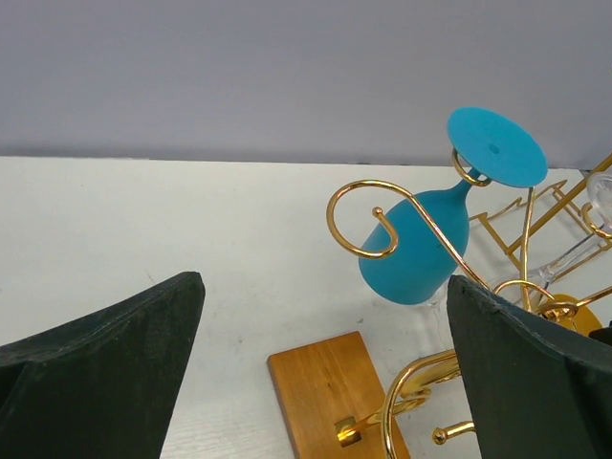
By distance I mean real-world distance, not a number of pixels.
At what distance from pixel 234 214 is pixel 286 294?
0.14 m

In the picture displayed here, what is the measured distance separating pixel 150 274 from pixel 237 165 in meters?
0.22

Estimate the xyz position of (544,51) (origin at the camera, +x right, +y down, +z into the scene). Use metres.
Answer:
(0.359, -0.269, 0.596)

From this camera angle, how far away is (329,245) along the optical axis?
23.99 inches

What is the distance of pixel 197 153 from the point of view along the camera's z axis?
2.083ft

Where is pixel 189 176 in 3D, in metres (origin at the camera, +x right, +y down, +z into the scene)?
(-0.167, -0.077, 0.615)

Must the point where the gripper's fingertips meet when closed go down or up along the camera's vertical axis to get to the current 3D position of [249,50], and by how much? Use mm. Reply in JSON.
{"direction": "up", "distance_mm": 235}

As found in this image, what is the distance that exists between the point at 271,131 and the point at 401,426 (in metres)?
0.44

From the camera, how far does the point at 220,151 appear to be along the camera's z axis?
64.1cm

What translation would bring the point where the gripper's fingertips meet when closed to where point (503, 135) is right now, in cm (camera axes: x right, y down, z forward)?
(13.3, -8.5, 13.2)

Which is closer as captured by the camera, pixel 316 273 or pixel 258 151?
pixel 316 273

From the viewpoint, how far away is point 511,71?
2.029ft

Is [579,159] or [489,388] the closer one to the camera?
[489,388]

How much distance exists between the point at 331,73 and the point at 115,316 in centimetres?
51.9

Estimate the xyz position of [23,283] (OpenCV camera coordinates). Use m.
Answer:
(-0.311, 0.060, 0.476)

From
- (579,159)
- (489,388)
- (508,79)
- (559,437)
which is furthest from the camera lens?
(579,159)

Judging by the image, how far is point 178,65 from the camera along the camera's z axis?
1.659 feet

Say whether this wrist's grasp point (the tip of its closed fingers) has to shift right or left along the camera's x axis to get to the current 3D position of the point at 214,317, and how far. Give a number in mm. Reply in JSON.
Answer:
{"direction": "left", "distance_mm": 116}

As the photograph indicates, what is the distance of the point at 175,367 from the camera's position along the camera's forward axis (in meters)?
0.13

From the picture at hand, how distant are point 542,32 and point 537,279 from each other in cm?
38.4

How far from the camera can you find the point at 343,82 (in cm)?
57.6

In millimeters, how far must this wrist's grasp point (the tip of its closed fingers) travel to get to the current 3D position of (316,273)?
431

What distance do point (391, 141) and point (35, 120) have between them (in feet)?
1.67

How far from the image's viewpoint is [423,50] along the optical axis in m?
0.55

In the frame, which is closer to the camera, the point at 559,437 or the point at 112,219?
the point at 559,437

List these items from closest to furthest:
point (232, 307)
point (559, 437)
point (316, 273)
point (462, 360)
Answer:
point (559, 437), point (462, 360), point (232, 307), point (316, 273)

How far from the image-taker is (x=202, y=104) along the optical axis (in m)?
0.56
